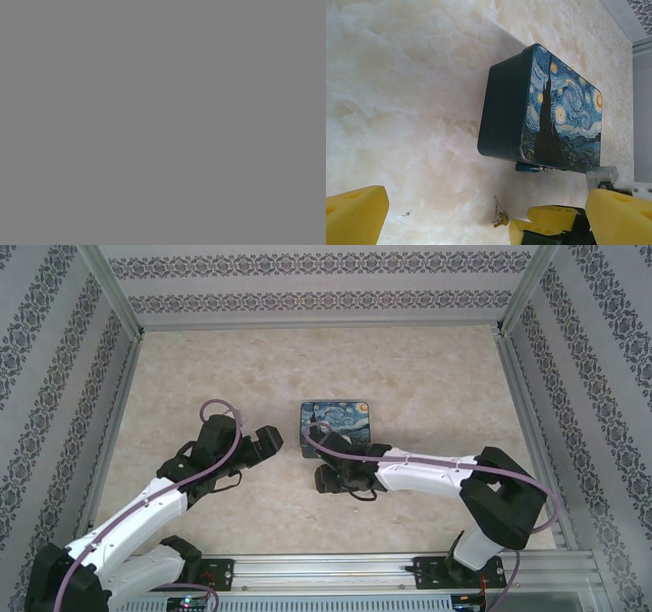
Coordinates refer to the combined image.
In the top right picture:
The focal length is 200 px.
**Question:** Lateral offset, tool tip to the Starry Night tin near (563, 113) (cm)?
**Answer:** 9.0 cm right

**Question:** What's the remaining forward stroke to the Starry Night tin near (563, 113) (cm)?
**Answer:** about 15.1 cm

